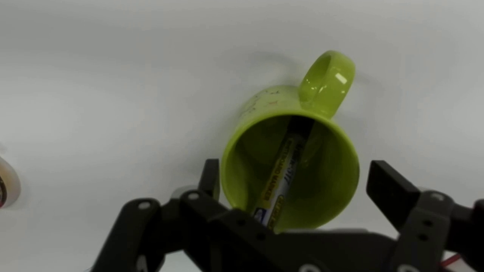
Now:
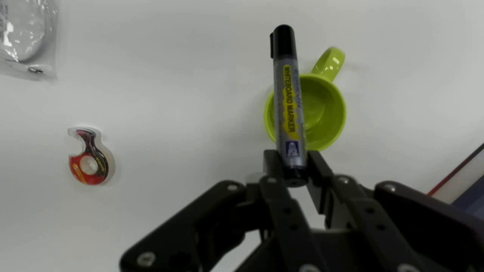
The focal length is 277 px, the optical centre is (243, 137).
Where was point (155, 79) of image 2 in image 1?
[72, 73]
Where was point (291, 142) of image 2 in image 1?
moved
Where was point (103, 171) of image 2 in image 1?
[0, 195]
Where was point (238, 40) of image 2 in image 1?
[198, 27]
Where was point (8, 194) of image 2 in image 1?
out of view
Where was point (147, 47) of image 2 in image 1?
[56, 22]
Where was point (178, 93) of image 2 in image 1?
[106, 97]
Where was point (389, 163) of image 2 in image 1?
hidden
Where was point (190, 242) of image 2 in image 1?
on the gripper
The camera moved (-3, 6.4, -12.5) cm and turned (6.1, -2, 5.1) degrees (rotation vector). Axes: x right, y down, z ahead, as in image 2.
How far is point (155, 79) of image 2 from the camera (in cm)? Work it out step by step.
Same point in image 1: (72, 73)
Lens distortion: small
With the camera's turn undone = (72, 73) rotated by (-6.1, 2, -5.1) degrees = (84, 119)
Shift in x = 84 - 155 = -71 px
Pixels from centre = 84 - 243 = -159 px
Depth = (focal length * move right - pixels from centre * move ahead) / shift = (277 * (-3) - (-159) * (-12.5)) / (-71) = (-831 - 1987.5) / (-71) = -2818.5 / (-71) = 39.7 cm
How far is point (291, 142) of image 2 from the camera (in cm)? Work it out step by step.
Same point in image 1: it moved, so can't triangulate
Estimated depth ~ 16.7 cm
